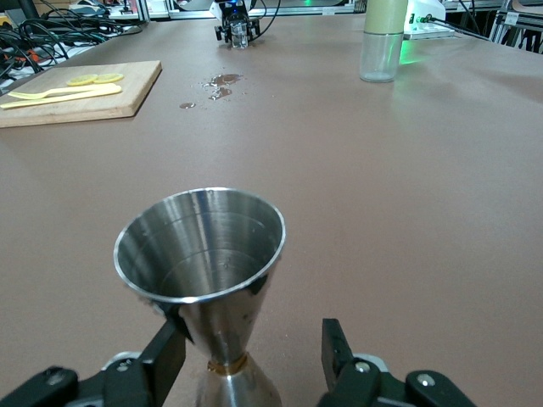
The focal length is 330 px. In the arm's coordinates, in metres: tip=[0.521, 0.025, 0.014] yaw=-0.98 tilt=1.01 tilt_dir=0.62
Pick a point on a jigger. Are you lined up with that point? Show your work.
Jigger: at (203, 255)
Going straight down, the gripper lands at: (253, 331)
Error right in the picture ≈ -0.012 m
Error up in the picture ≈ -0.010 m, after correcting for the viewing angle (in raw pixels, the point is above the landing spot)
Picture right, in the arm's axes = (cos(yaw), sin(yaw)) = (cos(-0.98), sin(-0.98)) = (0.557, -0.830)
Picture up, in the arm's axes = (-sin(yaw), cos(yaw)) = (0.830, 0.557)
Move = error right × picture right + error up × picture up = -0.012 × (0.557, -0.830) + (-0.010) × (0.830, 0.557) = (-0.015, 0.004) m
New position = tip + move = (0.521, 0.025) + (-0.015, 0.004) = (0.506, 0.029) m
Distance to move = √((-0.015)² + 0.004²) = 0.016 m
Lined up (within 0.02 m)? 0.016 < 0.02, so yes
